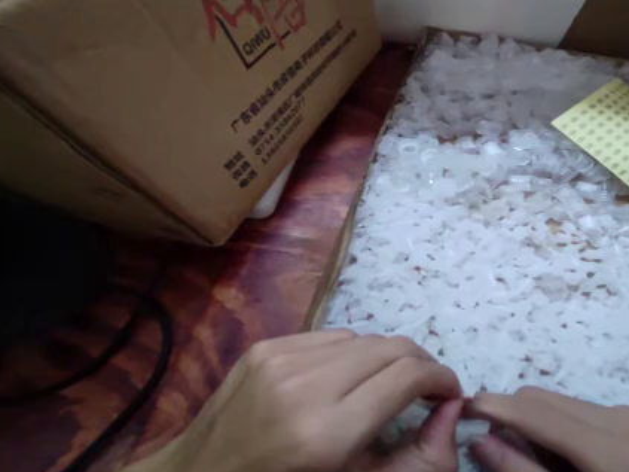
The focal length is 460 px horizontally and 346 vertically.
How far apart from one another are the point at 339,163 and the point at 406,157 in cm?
6.1

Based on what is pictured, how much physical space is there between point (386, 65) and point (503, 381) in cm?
41.0

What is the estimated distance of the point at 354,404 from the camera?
190 mm

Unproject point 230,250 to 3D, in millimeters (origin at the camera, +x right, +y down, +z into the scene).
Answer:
(-55, 10, 357)

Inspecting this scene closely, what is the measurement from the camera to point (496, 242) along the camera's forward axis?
0.331 m

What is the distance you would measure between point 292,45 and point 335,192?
0.154 m

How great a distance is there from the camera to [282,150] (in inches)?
12.89

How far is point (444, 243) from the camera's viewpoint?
33.1cm

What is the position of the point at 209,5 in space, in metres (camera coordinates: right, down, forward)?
(-0.053, -0.150, 0.221)

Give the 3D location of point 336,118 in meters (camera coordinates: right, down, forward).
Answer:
(0.020, -0.146, 0.425)

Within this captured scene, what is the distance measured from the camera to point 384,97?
0.436 metres

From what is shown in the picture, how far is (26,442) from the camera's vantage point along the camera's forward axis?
30.9cm

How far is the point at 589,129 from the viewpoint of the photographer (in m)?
0.330

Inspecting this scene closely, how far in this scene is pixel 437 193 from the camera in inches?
13.42

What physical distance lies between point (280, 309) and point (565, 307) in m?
0.188

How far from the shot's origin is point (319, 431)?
0.600ft
